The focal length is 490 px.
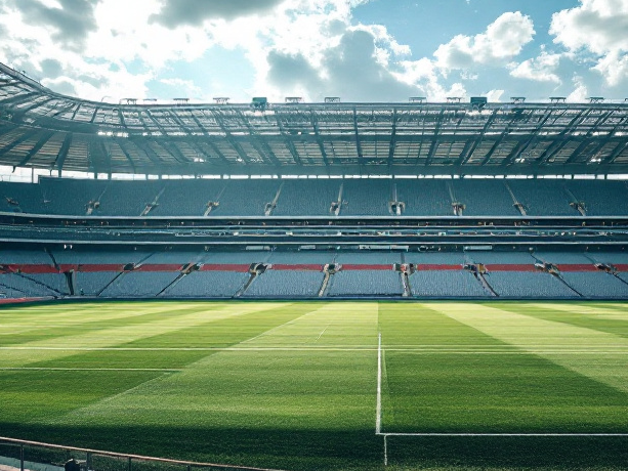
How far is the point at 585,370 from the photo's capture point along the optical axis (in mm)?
18117

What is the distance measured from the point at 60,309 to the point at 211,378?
33810 mm

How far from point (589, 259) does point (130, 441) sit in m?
63.2

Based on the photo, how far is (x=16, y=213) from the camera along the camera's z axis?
67.1 metres

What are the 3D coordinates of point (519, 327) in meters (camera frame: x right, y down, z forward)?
(13.34, 5.88, 30.09)

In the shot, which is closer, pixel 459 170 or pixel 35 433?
pixel 35 433

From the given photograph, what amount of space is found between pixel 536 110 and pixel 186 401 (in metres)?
46.5

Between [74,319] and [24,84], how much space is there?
22.6 m

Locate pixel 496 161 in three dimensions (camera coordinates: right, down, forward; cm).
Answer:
(2661, -1068, 6807)

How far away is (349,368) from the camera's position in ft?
64.4

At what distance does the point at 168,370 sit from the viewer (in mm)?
19818

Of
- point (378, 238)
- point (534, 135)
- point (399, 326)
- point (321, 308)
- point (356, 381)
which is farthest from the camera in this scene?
point (378, 238)

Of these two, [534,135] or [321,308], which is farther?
[534,135]

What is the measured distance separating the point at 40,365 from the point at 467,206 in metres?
59.3

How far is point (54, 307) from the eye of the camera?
160 ft

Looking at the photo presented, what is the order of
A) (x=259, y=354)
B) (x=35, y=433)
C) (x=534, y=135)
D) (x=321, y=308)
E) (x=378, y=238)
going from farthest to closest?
(x=378, y=238)
(x=534, y=135)
(x=321, y=308)
(x=259, y=354)
(x=35, y=433)

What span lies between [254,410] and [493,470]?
6938mm

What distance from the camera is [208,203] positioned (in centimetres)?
7354

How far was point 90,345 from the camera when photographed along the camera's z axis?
25.7 m

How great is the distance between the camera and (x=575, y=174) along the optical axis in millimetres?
70792

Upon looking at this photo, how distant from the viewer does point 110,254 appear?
68.7 m

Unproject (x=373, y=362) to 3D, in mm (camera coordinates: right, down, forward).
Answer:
(2649, 5428, 20551)

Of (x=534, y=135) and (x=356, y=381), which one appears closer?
(x=356, y=381)
